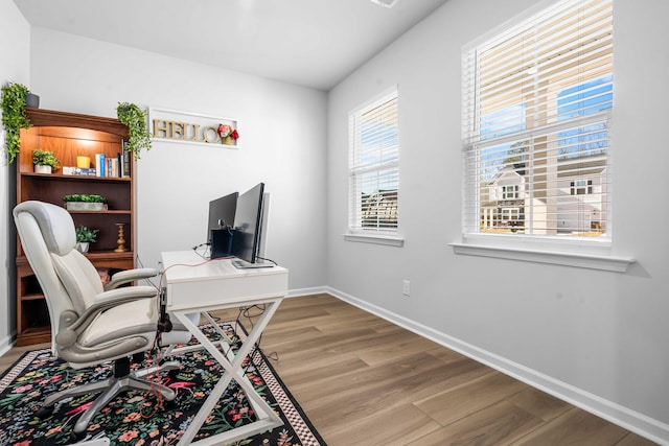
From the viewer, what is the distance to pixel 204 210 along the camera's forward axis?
3572mm

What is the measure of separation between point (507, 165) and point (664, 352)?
1243 mm

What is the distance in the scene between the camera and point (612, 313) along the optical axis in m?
1.61

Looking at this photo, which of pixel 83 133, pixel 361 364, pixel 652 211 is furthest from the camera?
pixel 83 133

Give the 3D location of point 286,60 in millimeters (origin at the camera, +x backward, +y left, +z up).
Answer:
(-3467, 514, 1761)

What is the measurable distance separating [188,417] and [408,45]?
127 inches

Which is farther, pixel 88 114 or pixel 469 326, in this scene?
pixel 88 114

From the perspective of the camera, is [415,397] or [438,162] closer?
[415,397]

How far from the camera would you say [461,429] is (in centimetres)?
154

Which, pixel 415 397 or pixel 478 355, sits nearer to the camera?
pixel 415 397

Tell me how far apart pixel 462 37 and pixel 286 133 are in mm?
2291

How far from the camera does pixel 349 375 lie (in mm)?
2059

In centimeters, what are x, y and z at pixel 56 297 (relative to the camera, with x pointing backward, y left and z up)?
(-144, 125, -33)

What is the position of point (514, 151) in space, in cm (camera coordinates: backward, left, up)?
(-211, -119, 47)

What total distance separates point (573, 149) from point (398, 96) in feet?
5.34

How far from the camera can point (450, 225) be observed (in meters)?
2.50

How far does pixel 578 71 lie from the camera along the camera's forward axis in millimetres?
1776

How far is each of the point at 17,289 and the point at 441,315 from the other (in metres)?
3.38

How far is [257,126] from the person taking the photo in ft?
12.7

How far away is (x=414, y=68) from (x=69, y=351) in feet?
10.0

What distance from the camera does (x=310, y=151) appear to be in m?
4.21

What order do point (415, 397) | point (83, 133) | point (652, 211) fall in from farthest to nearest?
point (83, 133) > point (415, 397) > point (652, 211)

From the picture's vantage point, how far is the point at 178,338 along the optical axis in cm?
175
